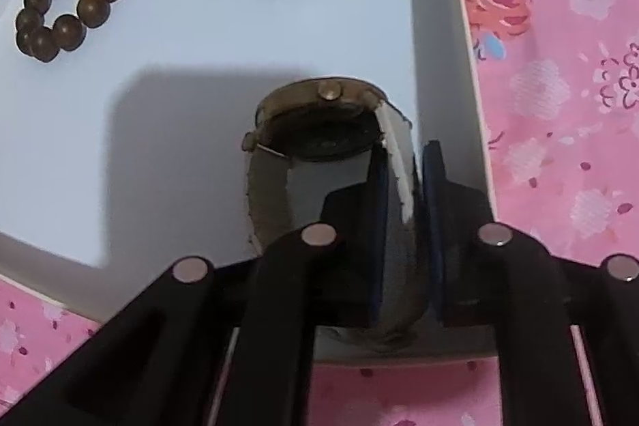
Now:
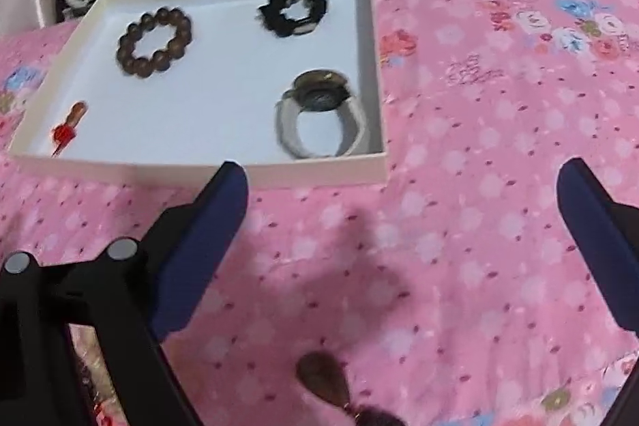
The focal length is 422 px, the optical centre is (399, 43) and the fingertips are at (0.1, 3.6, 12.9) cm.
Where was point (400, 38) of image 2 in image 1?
out of view
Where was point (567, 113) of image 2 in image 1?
out of view
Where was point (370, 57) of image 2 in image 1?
[444, 37]
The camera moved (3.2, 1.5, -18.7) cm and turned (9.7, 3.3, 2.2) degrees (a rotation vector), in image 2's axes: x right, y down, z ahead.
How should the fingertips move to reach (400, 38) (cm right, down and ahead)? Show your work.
In image 1: out of view, so can't triangulate
Depth by eye ≈ 38.0 cm
Right of the camera = (x − centre x) × depth / focal length = (400 − 399) × 38.0 / 422 = 0.1 cm
Down from the camera = (y − centre y) × depth / focal length = (38 − 43) × 38.0 / 422 = -0.5 cm
From the fingertips = (right, down, depth) − fingertips = (0.1, -0.5, 38.0) − (0.1, 3.6, 12.9) = (0.0, -4.1, 25.1) cm
If I closed now, would that point be between the fingertips? no
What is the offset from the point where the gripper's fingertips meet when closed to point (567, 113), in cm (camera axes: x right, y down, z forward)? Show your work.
In image 1: out of view, so can't triangulate
Depth by eye ≈ 30.2 cm
Right of the camera ≈ 12.8 cm
Down from the camera ≈ 5.4 cm
From the fingertips = (right, down, depth) − fingertips = (12.8, 5.4, 30.2) − (0.1, 3.6, 12.9) = (12.7, 1.8, 17.3) cm
If I closed now, would that point be between the fingertips? no
